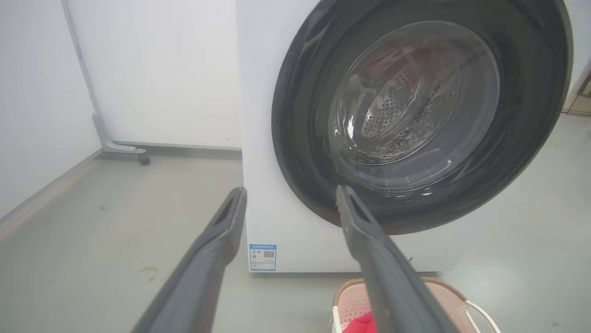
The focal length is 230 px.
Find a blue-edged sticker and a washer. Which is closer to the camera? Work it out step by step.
Blue-edged sticker: at (263, 258), depth ~ 58.8 cm
Washer: at (405, 91), depth ~ 38.4 cm
Compare the depths: 38.4 < 58.8
Closer: washer
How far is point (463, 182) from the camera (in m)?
0.43
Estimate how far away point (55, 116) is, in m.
0.84
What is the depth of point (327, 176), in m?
0.43
